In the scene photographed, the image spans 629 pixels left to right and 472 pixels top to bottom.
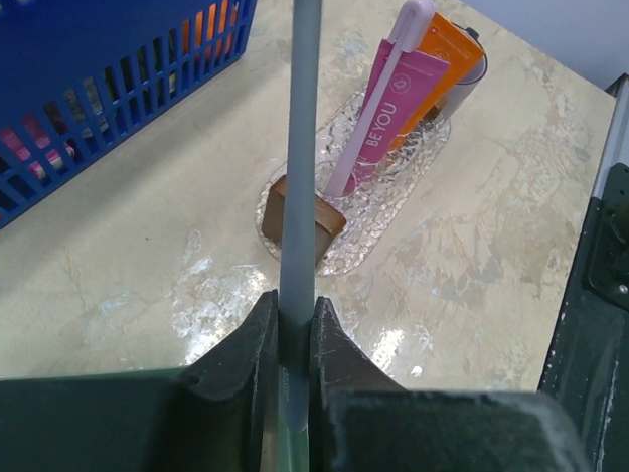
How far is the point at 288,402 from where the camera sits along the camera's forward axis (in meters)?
0.119

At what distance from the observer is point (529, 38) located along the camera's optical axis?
0.602 metres

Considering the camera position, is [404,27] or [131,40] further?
[131,40]

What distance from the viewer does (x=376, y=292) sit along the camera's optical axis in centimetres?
35.5

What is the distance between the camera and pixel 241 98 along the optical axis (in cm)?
41.5

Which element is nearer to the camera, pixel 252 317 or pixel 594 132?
pixel 252 317

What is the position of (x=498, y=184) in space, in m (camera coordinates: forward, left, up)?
(0.444, -0.211, 0.059)

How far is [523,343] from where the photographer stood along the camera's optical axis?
0.365 meters

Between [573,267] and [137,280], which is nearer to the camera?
[137,280]

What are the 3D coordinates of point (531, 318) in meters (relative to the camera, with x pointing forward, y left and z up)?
(0.379, -0.214, -0.081)

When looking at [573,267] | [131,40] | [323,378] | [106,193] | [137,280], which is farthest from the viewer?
[573,267]

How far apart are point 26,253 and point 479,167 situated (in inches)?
17.63

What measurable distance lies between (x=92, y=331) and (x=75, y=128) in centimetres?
15.3

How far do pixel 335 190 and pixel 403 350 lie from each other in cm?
15.4

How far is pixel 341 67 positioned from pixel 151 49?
0.234 metres

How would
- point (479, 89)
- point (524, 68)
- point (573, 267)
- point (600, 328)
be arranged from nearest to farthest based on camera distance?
point (600, 328)
point (573, 267)
point (479, 89)
point (524, 68)

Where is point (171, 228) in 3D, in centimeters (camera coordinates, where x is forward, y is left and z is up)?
(33.9, 12.3, 0.6)

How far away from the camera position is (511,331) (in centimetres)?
36.8

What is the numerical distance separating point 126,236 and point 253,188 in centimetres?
11.7

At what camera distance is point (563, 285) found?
1.327ft

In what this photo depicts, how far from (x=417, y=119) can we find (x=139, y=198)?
0.250 m

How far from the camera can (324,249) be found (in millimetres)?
299

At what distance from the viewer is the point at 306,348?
0.120 m
